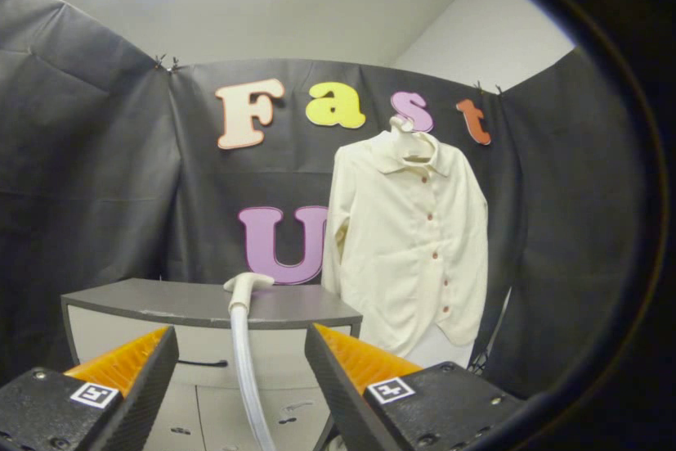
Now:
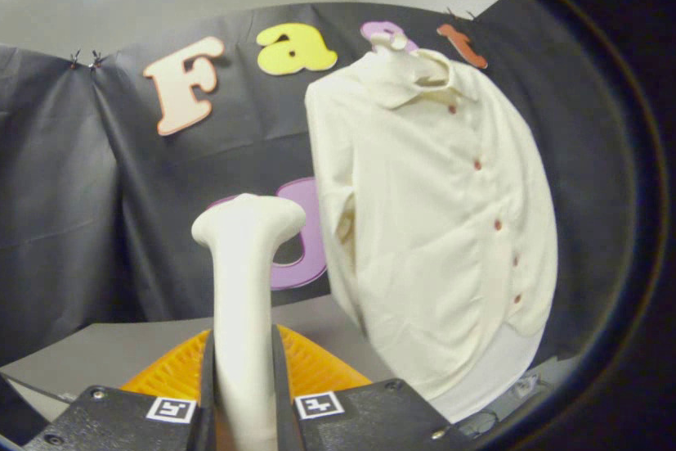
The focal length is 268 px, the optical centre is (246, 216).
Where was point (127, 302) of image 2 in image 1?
[158, 268]
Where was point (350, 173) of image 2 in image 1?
[350, 205]
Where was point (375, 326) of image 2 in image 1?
[346, 295]
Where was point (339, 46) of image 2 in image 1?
[370, 110]
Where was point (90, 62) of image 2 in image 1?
[169, 67]
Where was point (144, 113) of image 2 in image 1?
[209, 126]
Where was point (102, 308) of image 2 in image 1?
[143, 267]
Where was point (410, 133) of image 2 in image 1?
[391, 190]
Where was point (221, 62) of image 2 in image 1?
[278, 103]
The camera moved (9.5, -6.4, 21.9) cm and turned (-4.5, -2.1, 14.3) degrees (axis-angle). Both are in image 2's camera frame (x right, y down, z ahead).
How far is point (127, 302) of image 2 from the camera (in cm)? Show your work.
Same point in image 1: (158, 268)
Lens distortion: too large to triangulate
Depth by eye ≈ 58.6 cm
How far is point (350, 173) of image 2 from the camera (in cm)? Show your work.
Same point in image 1: (350, 205)
Lens distortion: too large to triangulate
Depth by eye ≈ 30.5 cm
